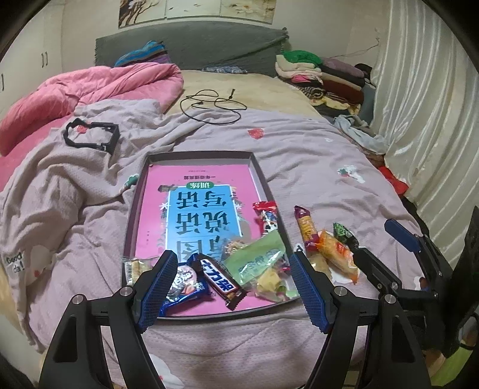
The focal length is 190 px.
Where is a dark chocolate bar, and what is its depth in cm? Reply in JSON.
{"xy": [218, 279], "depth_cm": 21.1}
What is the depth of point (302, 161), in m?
0.442
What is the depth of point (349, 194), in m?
0.356
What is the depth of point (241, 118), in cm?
60.6
